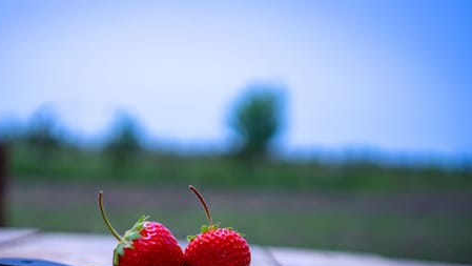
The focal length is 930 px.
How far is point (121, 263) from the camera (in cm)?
47.1
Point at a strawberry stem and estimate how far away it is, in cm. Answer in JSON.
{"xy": [106, 219], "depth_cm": 48.5}
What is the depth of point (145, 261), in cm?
46.7
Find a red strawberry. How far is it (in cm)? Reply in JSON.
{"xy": [217, 254], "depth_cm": 47.5}
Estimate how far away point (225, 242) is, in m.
0.48
